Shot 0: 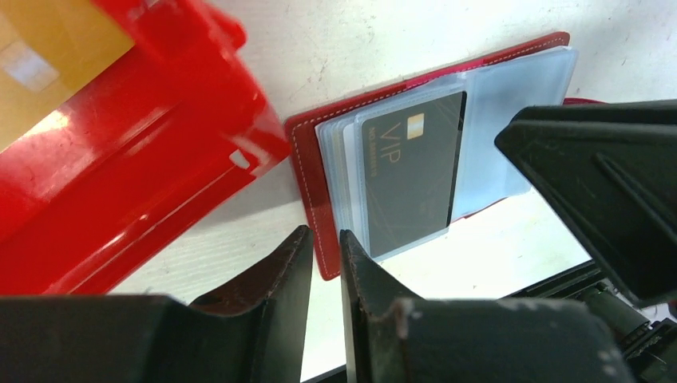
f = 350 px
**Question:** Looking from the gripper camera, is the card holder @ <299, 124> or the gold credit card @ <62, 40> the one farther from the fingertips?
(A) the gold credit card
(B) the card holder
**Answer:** (A)

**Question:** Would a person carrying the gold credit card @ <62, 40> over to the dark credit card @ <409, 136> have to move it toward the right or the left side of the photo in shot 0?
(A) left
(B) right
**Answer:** (B)

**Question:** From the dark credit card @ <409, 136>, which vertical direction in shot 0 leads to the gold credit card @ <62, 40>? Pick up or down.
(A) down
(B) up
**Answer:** (B)

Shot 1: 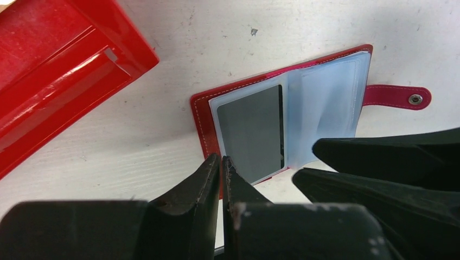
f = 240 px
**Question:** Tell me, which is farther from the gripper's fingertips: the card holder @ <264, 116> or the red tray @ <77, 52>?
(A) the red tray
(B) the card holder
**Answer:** (A)

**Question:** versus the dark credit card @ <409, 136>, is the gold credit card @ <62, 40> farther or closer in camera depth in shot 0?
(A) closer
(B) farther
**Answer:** (A)

